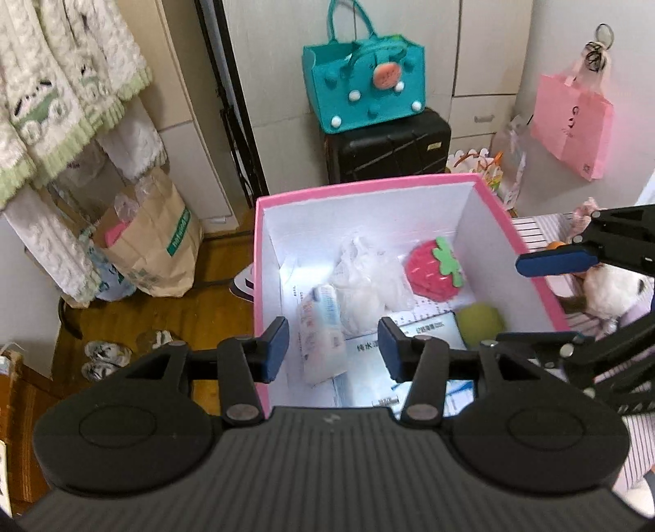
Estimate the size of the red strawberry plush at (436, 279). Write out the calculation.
Real size: about 6.3 cm
Edges: (420, 243), (446, 300)
Size in pixels = sqrt((446 - 420)^2 + (300 - 243)^2) = 63 px
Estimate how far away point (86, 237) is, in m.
0.778
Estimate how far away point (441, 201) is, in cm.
27.4
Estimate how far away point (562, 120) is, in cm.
70.0
